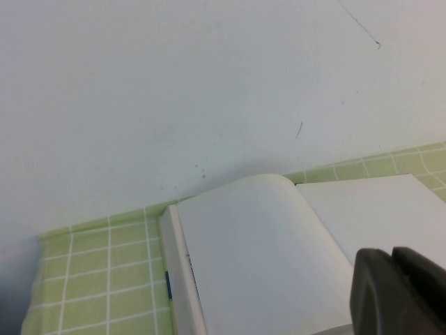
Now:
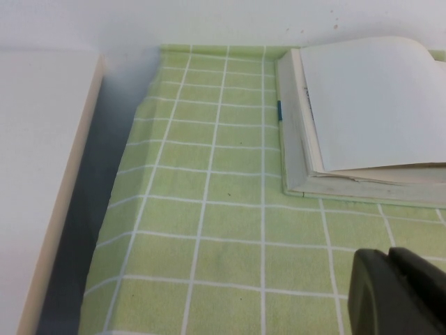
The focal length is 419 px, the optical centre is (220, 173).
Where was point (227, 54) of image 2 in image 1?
[109, 224]
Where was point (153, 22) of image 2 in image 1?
[25, 218]
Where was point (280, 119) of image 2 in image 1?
[170, 297]
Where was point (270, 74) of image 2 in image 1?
[154, 236]
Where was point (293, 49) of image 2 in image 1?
[170, 206]
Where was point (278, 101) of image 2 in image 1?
[166, 272]
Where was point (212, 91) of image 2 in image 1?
[99, 276]
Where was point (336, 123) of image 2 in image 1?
[219, 302]
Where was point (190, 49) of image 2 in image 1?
[70, 230]
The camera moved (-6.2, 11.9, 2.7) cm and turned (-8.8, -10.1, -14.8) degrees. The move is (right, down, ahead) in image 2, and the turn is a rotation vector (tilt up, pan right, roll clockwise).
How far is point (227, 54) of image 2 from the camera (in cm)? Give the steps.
Same point in image 1: (109, 224)
Lens distortion: small
Corrected for the turn = (109, 224) rotated by (8.8, 10.1, 14.8) degrees = (184, 140)
Disparity in y = 140 − 54 = 86 px
Pixels from centre = 140 − 173 = -33 px
Depth = (focal length × move down − pixels from centre × move ahead) ÷ disparity = (419 × 11.9 − (-33) × 2.7) ÷ 86 = (4986.1 − (-89.1)) ÷ 86 = 5075.2 ÷ 86 = 59.0 cm
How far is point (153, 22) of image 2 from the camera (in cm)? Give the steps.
Same point in image 1: (25, 218)
Lens distortion: small
Corrected for the turn = (25, 218) rotated by (8.8, 10.1, 14.8) degrees = (111, 114)
Disparity in y = 114 − 22 = 92 px
Pixels from centre = 114 − 173 = -59 px
Depth = (focal length × move down − pixels from centre × move ahead) ÷ disparity = (419 × 11.9 − (-59) × 2.7) ÷ 92 = (4986.1 − (-159.3)) ÷ 92 = 5145.4 ÷ 92 = 55.9 cm
